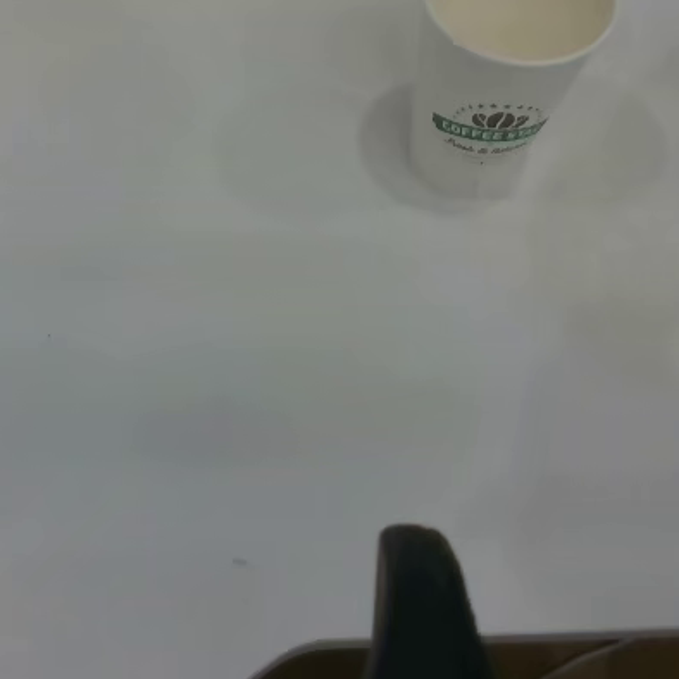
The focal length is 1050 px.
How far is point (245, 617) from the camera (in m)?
0.45
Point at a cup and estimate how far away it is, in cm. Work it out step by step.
Pixel: (517, 7)
Edge pixels: (417, 58), (578, 71)
Size in the image = √((578 - 417)² + (71 - 58)²) = 162 px
True size ≈ 7.3 cm
Distance = focal length · true size / size in the image = 1050 · 7.3 / 162 = 47.3 cm
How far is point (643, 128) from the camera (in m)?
0.58
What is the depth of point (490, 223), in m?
0.55
